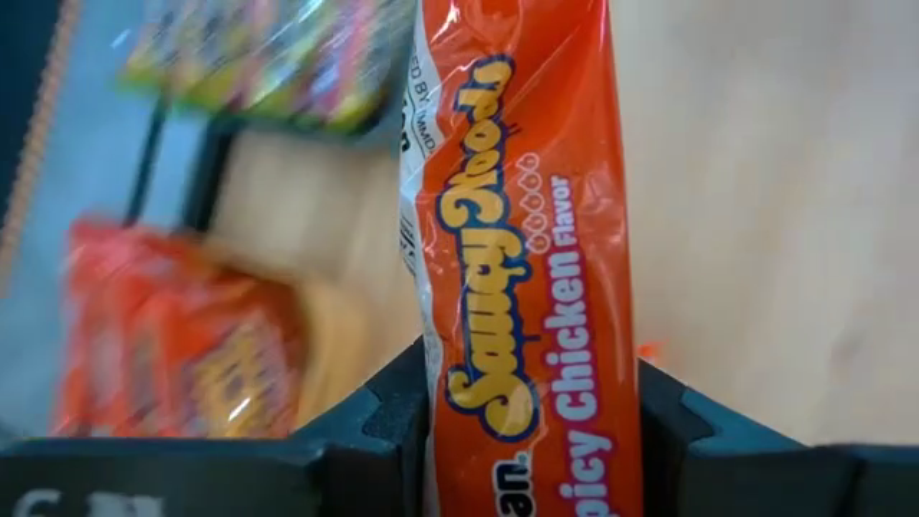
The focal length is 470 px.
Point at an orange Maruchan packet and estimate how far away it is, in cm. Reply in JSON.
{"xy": [514, 243], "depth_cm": 6.8}
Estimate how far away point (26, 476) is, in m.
0.036
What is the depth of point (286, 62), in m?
0.285
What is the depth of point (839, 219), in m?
0.276
